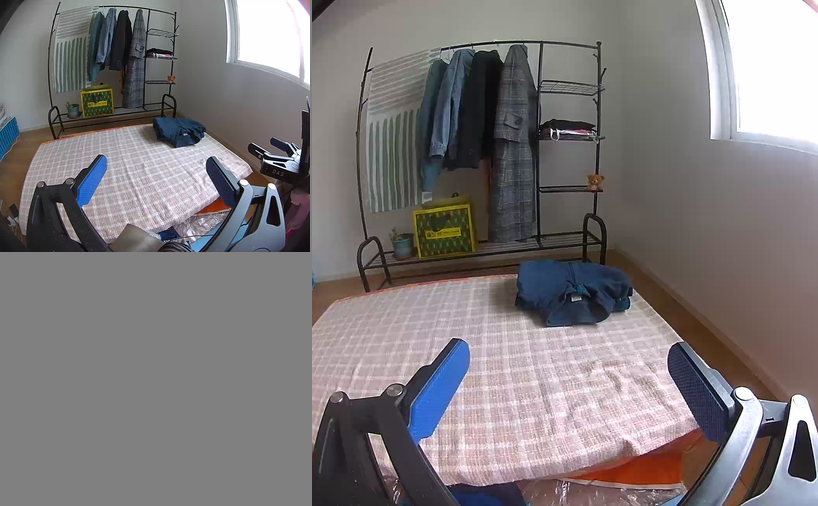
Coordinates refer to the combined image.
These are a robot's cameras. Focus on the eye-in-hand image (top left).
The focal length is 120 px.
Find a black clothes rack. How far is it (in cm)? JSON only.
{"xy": [144, 71], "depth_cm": 113.3}
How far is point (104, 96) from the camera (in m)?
1.071
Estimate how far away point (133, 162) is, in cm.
50.2
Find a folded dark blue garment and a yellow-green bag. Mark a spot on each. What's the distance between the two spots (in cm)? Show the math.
Folded dark blue garment: at (179, 131), depth ~ 66.2 cm
Yellow-green bag: at (97, 103), depth ~ 106.5 cm
Difference in the image plane ~ 75.1 cm
Depth difference = 106.5 - 66.2 = 40.3 cm
Distance = sqrt(difference in the image plane**2 + depth difference**2) = sqrt(75.1**2 + 40.3**2) = 85.2 cm
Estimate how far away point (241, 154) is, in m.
0.962
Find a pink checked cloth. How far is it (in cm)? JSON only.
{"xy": [126, 165], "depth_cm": 48.3}
